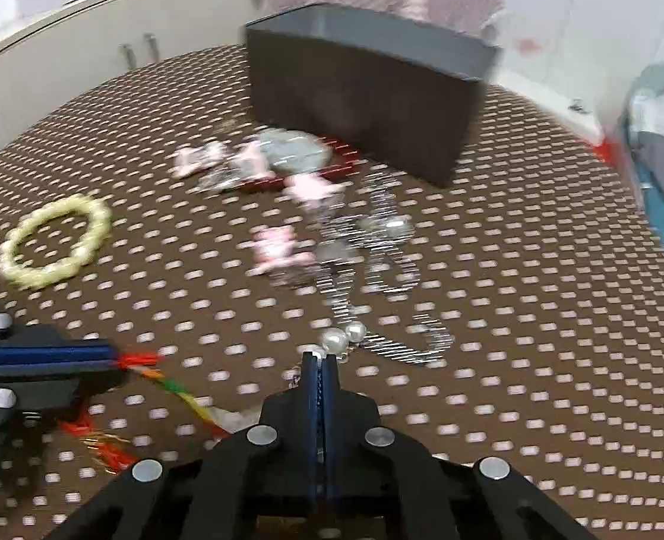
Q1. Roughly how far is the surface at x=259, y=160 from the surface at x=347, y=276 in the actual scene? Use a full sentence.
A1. The straight-line distance between the surface at x=259, y=160 and the surface at x=347, y=276 is 82 mm.

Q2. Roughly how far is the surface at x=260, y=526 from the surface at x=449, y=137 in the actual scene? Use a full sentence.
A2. The straight-line distance between the surface at x=260, y=526 and the surface at x=449, y=137 is 187 mm.

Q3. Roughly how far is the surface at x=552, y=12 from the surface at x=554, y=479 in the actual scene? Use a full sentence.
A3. The straight-line distance between the surface at x=552, y=12 and the surface at x=554, y=479 is 1622 mm.

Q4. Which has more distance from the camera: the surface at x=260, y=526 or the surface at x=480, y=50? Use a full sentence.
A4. Of the surface at x=480, y=50 and the surface at x=260, y=526, the one farther from the camera is the surface at x=480, y=50.

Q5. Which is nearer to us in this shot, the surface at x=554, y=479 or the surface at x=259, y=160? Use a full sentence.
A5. Comparing the surface at x=554, y=479 and the surface at x=259, y=160, the smaller distance from the camera belongs to the surface at x=554, y=479.

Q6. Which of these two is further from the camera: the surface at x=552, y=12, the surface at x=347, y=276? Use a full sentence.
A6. In this photo, of the surface at x=552, y=12 and the surface at x=347, y=276, the more distant one is the surface at x=552, y=12.

